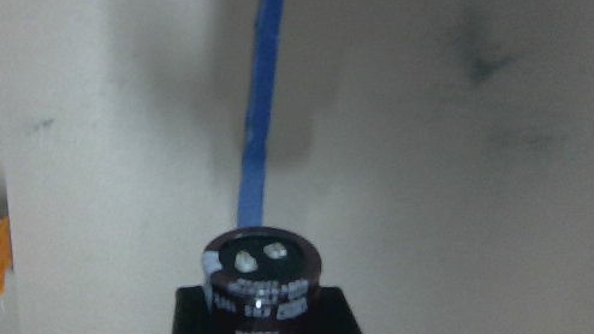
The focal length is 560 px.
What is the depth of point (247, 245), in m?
0.144
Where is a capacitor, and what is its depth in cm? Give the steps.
Location: (261, 269)
Endpoints: (212, 317), (310, 317)
Size in pixels = 310 - 212 = 98 px
Real size ≈ 2.3 cm
Distance from the camera = focal length × real size / size in pixels = 560 × 2.3 / 98 = 13.1 cm
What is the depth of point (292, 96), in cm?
21.3
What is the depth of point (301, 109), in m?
0.215
